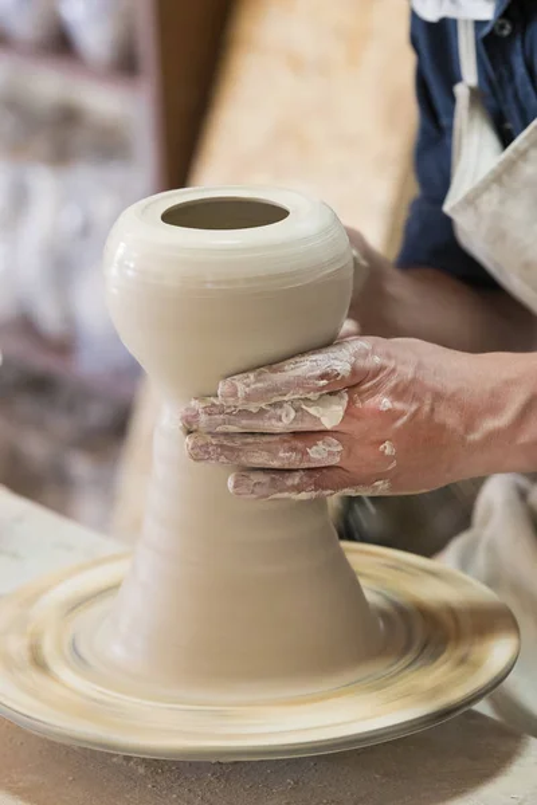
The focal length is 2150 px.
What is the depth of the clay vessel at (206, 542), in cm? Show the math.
Opposite edges: (241, 190), (241, 686)
True size ≈ 29.6 cm
Size in pixels = 686 - 190 = 496 px
Distance from the camera = focal length * true size / size in pixels = 2150 * 29.6 / 496 = 128.3 cm
